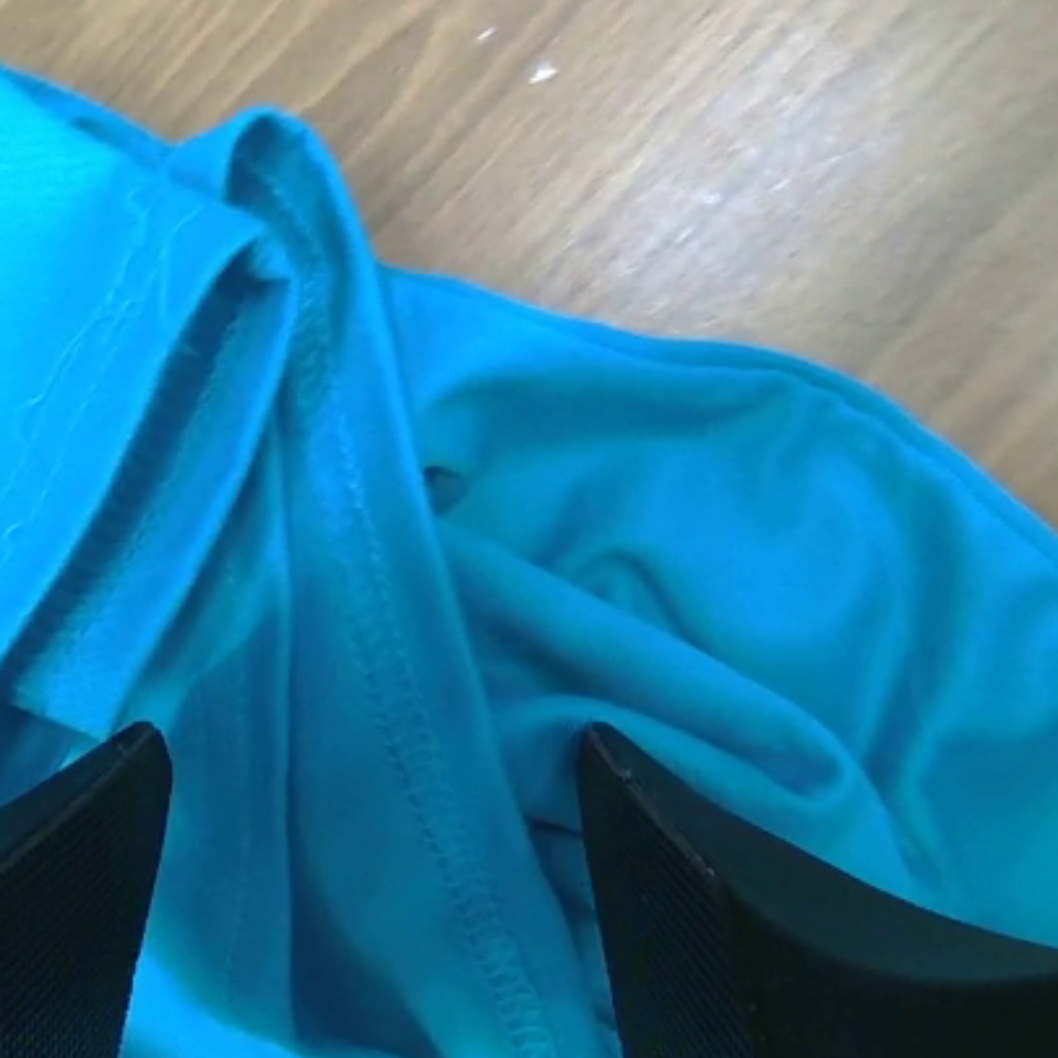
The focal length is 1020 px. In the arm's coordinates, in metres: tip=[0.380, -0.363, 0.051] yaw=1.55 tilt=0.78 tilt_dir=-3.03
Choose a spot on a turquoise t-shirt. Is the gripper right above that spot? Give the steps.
Turquoise t-shirt: at (717, 582)
Spot straight below the gripper: (368, 746)
Gap right in the picture ~ 0.054 m
Gap up in the picture ~ 0.023 m
Picture right, in the arm's axes = (cos(yaw), sin(yaw)) = (cos(1.55), sin(1.55)) = (0.021, 1.000)
Picture up, in the arm's axes = (-sin(yaw), cos(yaw)) = (-1.000, 0.021)
Move = gap right * picture right + gap up * picture up = 0.054 * (0.021, 1.000) + 0.023 * (-1.000, 0.021) = (-0.022, 0.054) m
Goal = tip + move = (0.380, -0.363) + (-0.022, 0.054) = (0.358, -0.309) m
Length of the move = sqrt((-0.022)**2 + 0.054**2) = 0.058 m
Lined up (within 0.02 m)? 0.058 >= 0.02, so no
